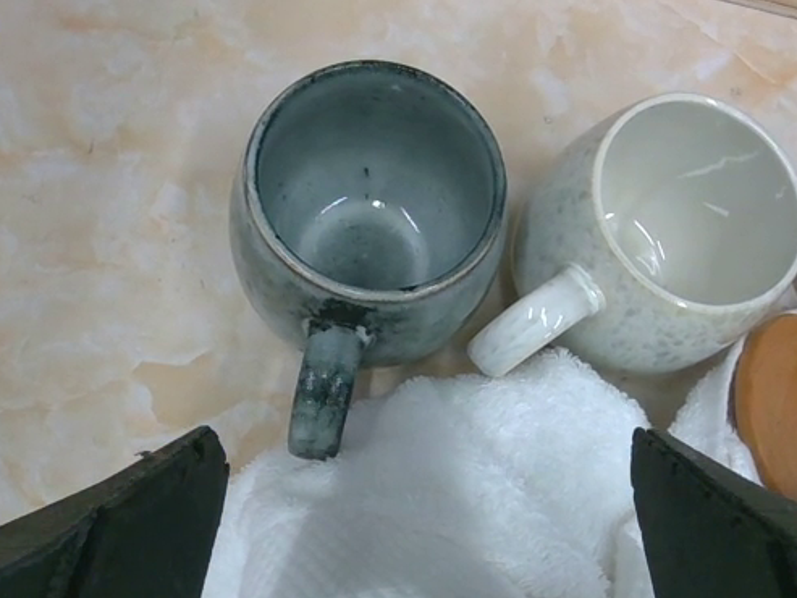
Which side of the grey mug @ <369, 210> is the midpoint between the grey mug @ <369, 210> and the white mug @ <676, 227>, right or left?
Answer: right
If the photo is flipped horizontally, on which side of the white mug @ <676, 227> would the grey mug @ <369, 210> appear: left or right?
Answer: right
